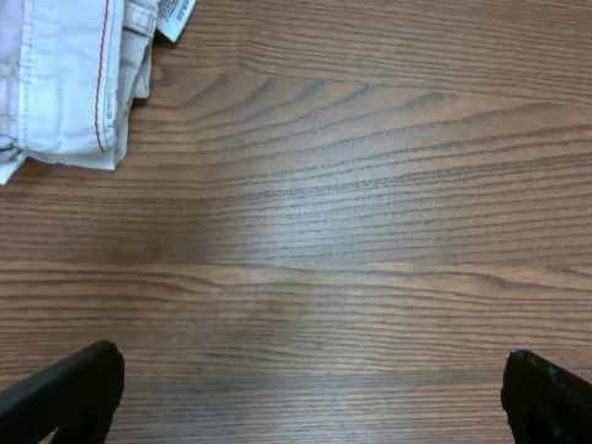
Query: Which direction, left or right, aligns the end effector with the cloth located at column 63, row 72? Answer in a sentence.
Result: Measured against the claw, the cloth located at column 63, row 72 lies left.
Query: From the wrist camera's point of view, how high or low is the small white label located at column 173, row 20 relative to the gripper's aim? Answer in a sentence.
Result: Relative to where the jaws point in the wrist view, the small white label located at column 173, row 20 is 0.077 m up.
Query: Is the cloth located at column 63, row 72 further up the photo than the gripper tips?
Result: Yes.
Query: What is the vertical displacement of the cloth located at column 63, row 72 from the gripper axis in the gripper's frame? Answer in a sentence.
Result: To bring the jaws onto the cloth located at column 63, row 72 vertically in the wrist view, the gripper should travel 0.056 m up.
